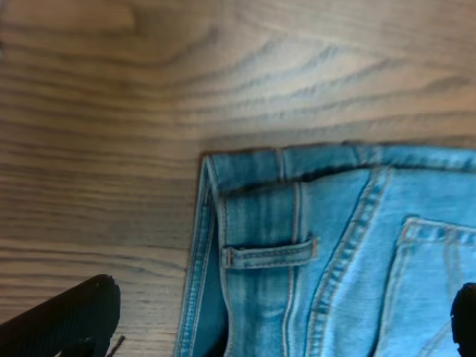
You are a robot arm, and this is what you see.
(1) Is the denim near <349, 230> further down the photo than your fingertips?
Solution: No
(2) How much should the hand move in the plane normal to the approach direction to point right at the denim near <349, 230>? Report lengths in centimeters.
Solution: 3.2 cm to the right; 3.8 cm down
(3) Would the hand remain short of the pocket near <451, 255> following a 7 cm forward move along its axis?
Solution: Yes
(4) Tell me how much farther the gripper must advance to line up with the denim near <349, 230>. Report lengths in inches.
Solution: Around 3.3 in
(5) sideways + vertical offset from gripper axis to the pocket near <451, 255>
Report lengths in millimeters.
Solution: 99 mm to the right; 68 mm down
